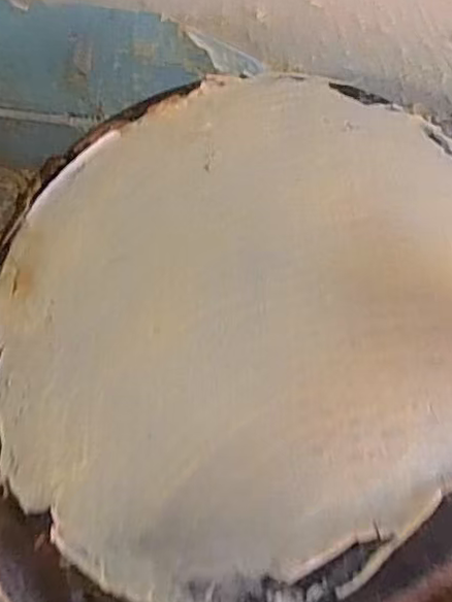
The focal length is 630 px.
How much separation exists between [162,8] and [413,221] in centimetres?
56.8

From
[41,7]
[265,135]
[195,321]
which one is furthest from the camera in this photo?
[41,7]

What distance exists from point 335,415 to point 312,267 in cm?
16.2

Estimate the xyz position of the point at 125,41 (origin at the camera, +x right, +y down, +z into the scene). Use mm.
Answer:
(-180, -465, 1088)

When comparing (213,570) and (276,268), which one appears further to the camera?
(276,268)

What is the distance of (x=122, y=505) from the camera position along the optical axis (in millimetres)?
661

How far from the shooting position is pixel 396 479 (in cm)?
63.7

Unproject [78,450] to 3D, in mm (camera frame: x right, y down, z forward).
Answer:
(-147, 147, 680)

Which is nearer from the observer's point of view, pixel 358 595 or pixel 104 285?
pixel 358 595

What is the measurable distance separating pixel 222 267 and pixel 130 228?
0.394 feet

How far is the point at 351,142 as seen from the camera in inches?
29.92

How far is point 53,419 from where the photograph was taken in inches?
27.28

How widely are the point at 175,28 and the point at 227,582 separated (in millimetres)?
818

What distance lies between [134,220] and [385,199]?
0.974 feet

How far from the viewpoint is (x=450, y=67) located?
96.5 centimetres

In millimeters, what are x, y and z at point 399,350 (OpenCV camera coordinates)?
(184, 50, 667)

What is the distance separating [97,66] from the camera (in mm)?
1186

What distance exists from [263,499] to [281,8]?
70.0cm

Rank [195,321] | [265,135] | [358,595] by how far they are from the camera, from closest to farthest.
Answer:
[358,595] → [195,321] → [265,135]

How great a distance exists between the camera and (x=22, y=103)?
1.371 meters

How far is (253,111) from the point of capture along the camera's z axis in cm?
77.9

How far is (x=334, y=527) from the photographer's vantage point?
2.046 feet

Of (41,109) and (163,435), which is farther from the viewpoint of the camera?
(41,109)
